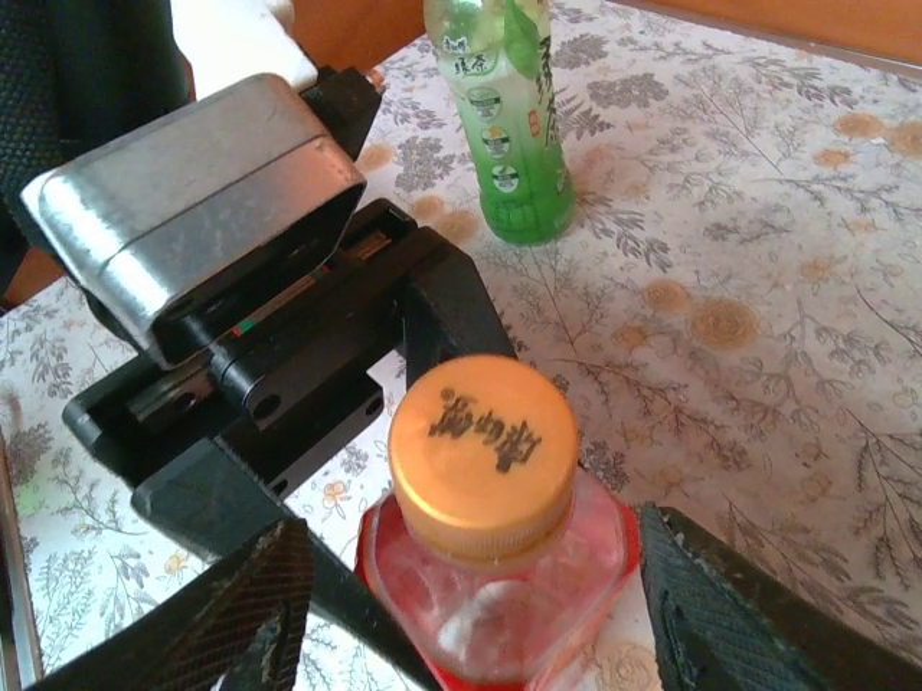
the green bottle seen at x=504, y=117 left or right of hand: right
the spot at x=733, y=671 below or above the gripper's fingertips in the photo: below
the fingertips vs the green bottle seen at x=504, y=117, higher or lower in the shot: lower
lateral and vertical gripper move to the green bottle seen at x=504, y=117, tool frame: right by 0.8 in; up by 1.8 in
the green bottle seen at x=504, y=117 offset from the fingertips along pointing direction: 11.2 in
